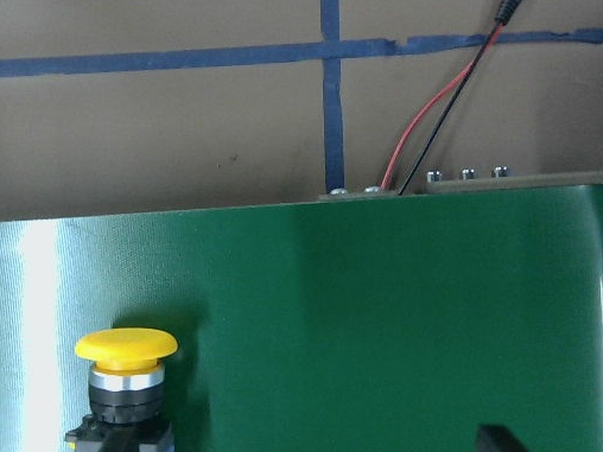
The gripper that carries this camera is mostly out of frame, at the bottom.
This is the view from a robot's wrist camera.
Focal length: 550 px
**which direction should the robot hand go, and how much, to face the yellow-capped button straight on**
Slide 2.8 inches left and 0.3 inches up.

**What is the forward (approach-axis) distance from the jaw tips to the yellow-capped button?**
2.6 inches or so.

